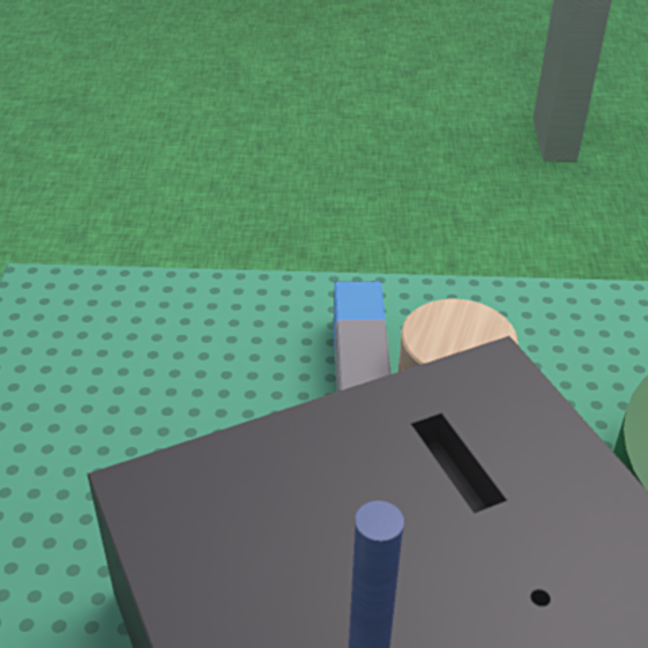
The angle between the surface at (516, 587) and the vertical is 90 deg.
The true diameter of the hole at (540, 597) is 0.5 cm.
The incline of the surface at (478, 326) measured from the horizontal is 0 deg.
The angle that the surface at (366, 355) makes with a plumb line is 90 deg.
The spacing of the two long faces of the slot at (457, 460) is 1.1 cm.
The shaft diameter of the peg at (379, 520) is 1.0 cm.
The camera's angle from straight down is 48 deg.
